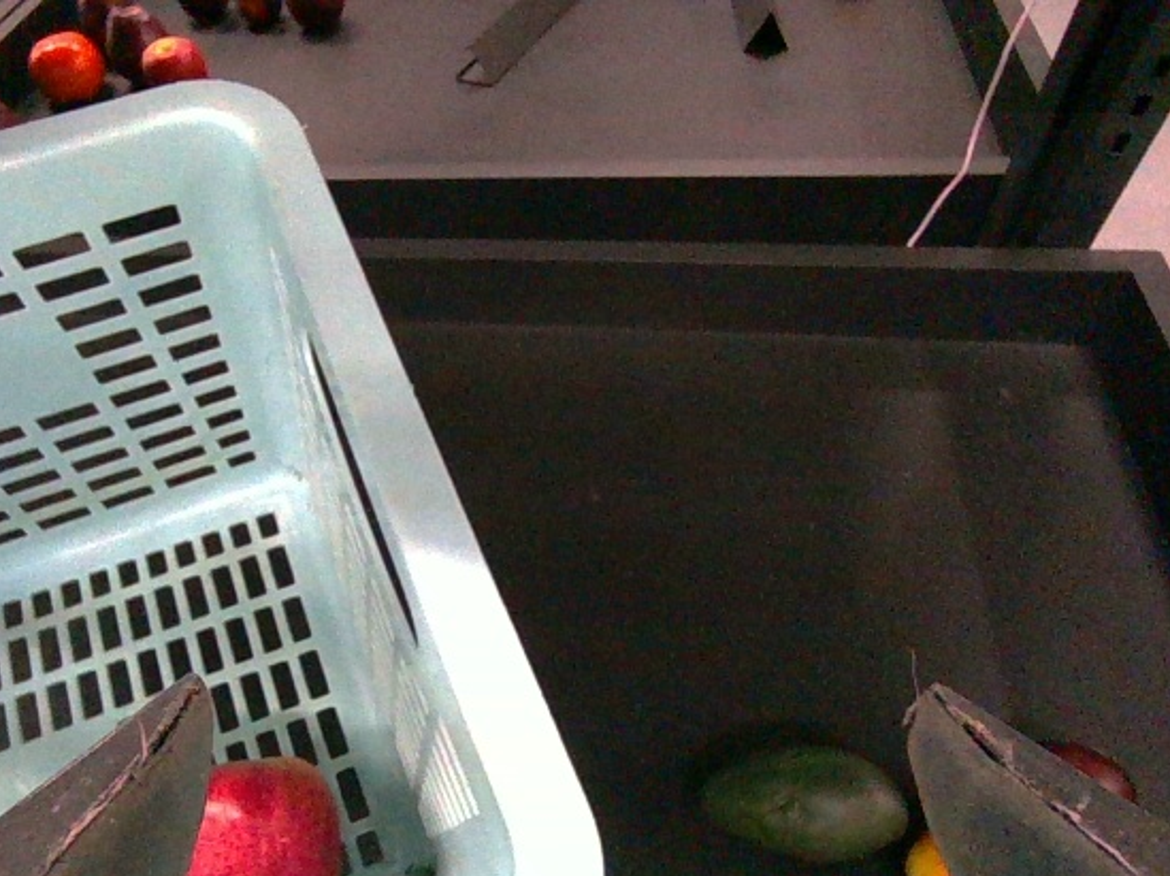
Estimate the distance that separates the apple seen at column 258, row 864 and the dark tray seen at column 768, row 536. Use a full sentence. -> The straight-line distance between the apple and the dark tray is 42.3 cm.
How about the green avocado, does it exceed 10 cm across? -> no
I want to know how far the dark tray is from the camera. Use a full sentence. -> The distance from the camera to the dark tray is 58.7 cm.
Let me know the depth of the apple. Use a full sentence. -> The apple lies at roughly 27.7 cm from the camera.
